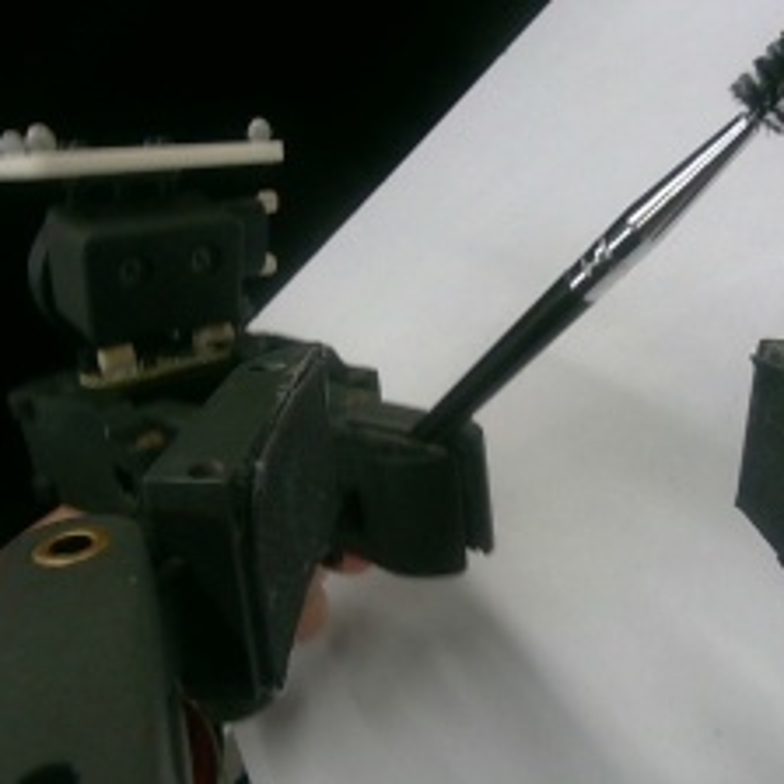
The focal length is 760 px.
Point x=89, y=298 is 14.7 centimetres above the table.
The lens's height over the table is 18.6 centimetres.
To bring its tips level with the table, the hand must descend 10.8 centimetres.
